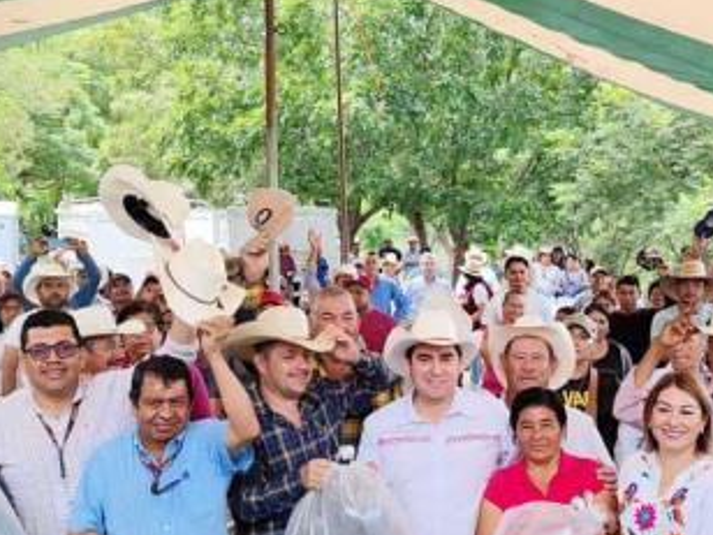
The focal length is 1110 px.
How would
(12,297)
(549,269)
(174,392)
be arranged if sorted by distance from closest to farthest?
(174,392)
(12,297)
(549,269)

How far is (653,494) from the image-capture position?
310 centimetres

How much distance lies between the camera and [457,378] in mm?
3527

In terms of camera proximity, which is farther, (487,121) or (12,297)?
(487,121)

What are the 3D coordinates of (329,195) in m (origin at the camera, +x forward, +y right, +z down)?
(18.01, -0.41, -1.14)

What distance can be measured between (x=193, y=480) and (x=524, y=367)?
4.25 ft

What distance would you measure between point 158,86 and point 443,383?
30.9m

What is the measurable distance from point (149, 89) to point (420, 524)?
33821mm

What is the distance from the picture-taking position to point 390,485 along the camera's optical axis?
11.2 ft

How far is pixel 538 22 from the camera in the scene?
7470 mm

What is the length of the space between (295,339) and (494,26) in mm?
5481

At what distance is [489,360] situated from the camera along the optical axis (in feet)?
15.7

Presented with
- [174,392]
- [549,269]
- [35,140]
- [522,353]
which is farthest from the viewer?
[35,140]

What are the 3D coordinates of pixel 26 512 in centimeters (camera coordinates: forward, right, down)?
(343, -101, 76)

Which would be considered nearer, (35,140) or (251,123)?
(251,123)

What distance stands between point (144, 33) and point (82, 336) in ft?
115

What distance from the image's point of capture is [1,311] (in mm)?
6427

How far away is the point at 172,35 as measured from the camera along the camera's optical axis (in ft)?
58.3

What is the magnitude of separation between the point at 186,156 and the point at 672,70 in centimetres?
1184

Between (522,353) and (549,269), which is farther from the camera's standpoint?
(549,269)

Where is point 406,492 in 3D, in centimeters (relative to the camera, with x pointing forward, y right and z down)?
(342, 16, 70)

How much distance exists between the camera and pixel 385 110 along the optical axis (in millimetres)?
16233

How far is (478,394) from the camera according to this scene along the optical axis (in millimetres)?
3581
